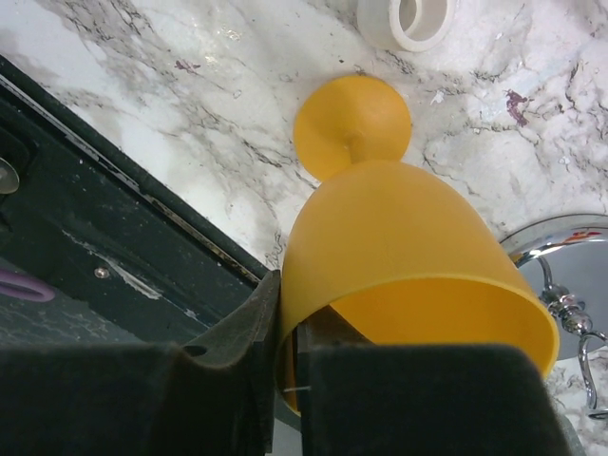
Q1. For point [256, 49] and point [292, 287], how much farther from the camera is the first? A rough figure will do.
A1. 109 mm

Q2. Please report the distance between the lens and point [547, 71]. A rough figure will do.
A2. 219 mm

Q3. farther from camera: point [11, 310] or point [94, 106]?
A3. point [11, 310]

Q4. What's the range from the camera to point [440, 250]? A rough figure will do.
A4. 94 mm

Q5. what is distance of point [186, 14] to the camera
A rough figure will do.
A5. 206 mm

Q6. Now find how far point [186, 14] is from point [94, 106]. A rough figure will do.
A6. 85 mm

